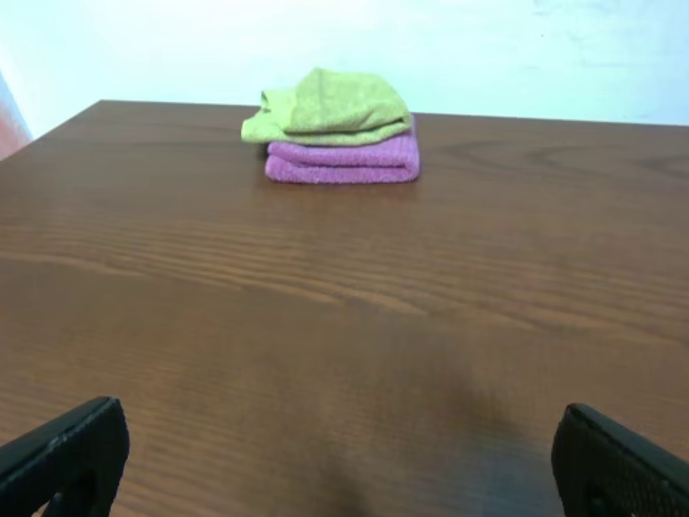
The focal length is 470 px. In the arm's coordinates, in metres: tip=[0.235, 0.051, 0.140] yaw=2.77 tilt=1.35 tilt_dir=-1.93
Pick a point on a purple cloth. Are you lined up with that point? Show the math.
Purple cloth: pixel (382, 162)
Going straight down, the gripper lands: below the image
Offset right in the image ~ 0.036 m
Offset up in the image ~ 0.349 m
Image right, in the arm's axes = (cos(yaw), sin(yaw)) = (cos(2.77), sin(2.77)) = (-0.932, 0.363)
Image up, in the arm's axes = (-sin(yaw), cos(yaw)) = (-0.363, -0.932)
Move = offset right * image right + offset up * image up = 0.036 * (-0.932, 0.363) + 0.349 * (-0.363, -0.932) = (-0.160, -0.312) m
Target = tip + move = (0.235, 0.051) + (-0.160, -0.312) = (0.075, -0.261) m
Distance to move = sqrt((-0.160)**2 + (-0.312)**2) = 0.351 m
Lined up (within 0.02 m)? 0.351 >= 0.02, so no
